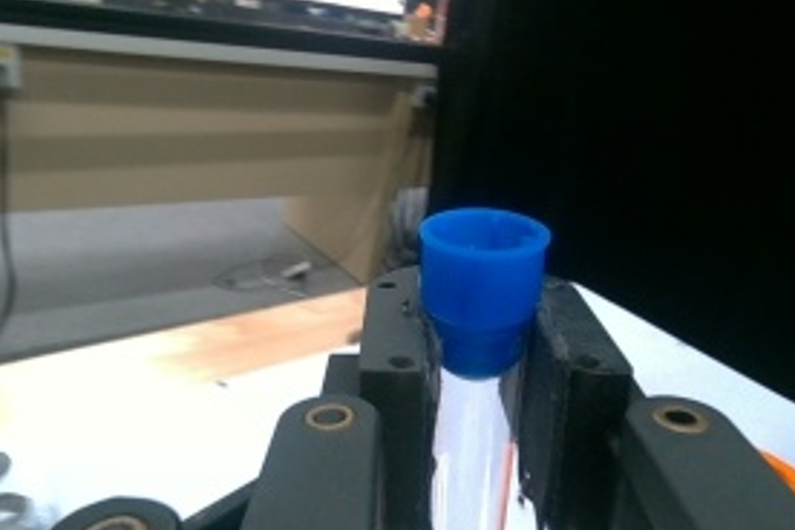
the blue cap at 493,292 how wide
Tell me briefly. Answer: Width-wise, the blue cap at 493,292 comes in at 17 mm.
